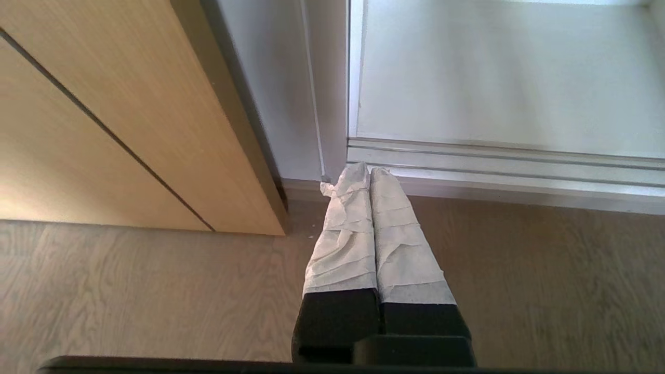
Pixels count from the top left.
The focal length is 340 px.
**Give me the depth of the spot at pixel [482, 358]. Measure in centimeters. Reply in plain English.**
61.4 centimetres from the camera.

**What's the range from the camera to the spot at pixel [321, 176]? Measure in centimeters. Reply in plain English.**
Approximately 68.8 centimetres.

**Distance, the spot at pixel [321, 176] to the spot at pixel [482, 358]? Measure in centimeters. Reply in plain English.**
Looks like 45.4 centimetres.

